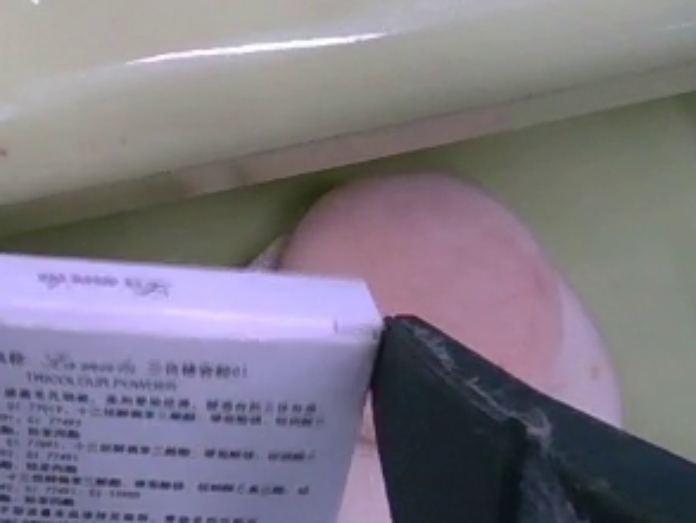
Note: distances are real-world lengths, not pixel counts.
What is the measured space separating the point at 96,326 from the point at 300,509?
0.141 feet

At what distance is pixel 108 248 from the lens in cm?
22.7

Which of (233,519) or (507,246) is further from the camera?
(507,246)

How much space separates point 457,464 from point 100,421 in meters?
0.051

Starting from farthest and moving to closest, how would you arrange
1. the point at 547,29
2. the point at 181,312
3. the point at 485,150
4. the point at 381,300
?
the point at 485,150 > the point at 381,300 > the point at 547,29 > the point at 181,312

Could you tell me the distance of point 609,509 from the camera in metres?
0.083

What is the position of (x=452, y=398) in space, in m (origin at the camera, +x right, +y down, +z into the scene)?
(0.011, 0.015, 0.118)

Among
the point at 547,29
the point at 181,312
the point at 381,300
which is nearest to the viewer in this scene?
the point at 181,312

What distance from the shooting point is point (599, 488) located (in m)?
0.088

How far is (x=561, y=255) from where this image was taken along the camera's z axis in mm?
246

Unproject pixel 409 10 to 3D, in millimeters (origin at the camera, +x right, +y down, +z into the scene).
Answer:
(8, -36, 151)

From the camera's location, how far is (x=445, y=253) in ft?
0.720

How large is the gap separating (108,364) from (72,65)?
42mm

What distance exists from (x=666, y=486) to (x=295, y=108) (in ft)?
0.262

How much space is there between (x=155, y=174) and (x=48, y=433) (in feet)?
0.133

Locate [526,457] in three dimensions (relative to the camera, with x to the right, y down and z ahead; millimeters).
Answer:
(15, 18, 98)

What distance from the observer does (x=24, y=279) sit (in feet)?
0.440

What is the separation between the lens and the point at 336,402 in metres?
0.145

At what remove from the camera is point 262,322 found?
5.44 inches

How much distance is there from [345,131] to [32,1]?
0.050 m

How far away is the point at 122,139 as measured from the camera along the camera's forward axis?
0.143 meters

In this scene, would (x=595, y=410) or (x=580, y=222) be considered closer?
(x=595, y=410)
